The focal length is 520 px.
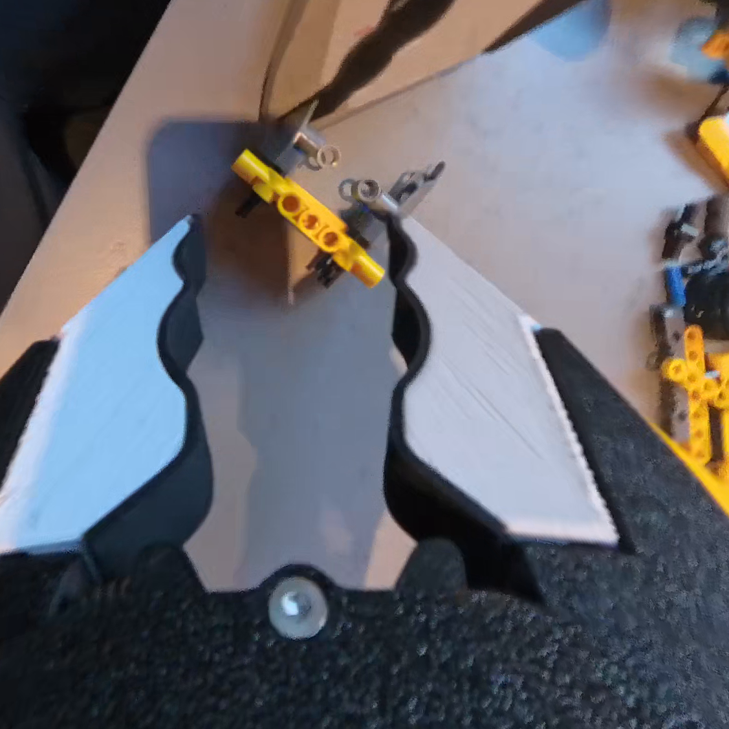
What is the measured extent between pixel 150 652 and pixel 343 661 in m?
0.018

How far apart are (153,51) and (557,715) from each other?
189mm

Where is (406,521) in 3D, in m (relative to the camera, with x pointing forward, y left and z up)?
(0.082, -0.005, -0.022)

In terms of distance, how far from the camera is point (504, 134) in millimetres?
195

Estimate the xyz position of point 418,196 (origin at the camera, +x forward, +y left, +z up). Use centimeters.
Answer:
(18.2, -1.9, 6.1)

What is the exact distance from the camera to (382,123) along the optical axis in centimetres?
18.1

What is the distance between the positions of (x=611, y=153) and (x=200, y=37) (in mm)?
164

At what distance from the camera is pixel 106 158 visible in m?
0.156

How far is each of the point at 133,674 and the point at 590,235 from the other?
21.2 centimetres

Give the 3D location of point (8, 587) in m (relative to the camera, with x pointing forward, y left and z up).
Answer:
(0.058, 0.039, -0.024)

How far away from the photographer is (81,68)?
25.6 centimetres

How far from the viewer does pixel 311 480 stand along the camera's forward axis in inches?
7.85

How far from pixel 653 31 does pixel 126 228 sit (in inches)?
8.66

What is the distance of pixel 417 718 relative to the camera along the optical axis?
51 millimetres

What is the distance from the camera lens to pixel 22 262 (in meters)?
0.250

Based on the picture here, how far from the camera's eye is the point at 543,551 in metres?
0.069

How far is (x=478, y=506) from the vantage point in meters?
0.072
